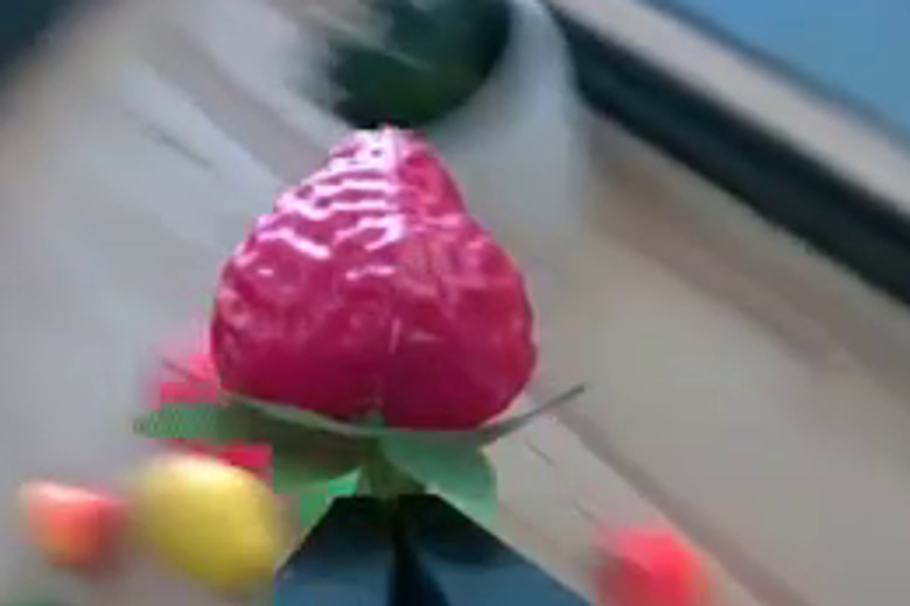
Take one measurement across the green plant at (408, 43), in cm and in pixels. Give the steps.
Actual size ~ 4.5 cm
Edges: (364, 11), (475, 90)
Size in pixels = sqrt((475 - 364)**2 + (90 - 11)**2) = 136 px
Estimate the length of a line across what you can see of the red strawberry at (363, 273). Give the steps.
Actual size ~ 2.8 cm
Edges: (235, 255), (526, 296)
Size in pixels = sqrt((526 - 235)**2 + (296 - 255)**2) = 294 px
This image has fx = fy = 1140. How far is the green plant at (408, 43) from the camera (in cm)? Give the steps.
Depth = focal length * actual size / size in pixels = 1140 * 4.5 / 136 = 37.7 cm
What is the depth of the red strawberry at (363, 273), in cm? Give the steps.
Depth = focal length * actual size / size in pixels = 1140 * 2.8 / 294 = 10.9 cm
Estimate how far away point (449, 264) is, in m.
0.104
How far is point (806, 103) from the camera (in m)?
0.369
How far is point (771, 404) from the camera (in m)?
0.347
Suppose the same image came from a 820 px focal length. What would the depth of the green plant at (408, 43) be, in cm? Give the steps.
Depth = focal length * actual size / size in pixels = 820 * 4.5 / 136 = 27.1 cm
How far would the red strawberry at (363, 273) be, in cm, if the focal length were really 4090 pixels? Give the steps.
Depth = focal length * actual size / size in pixels = 4090 * 2.8 / 294 = 39.0 cm
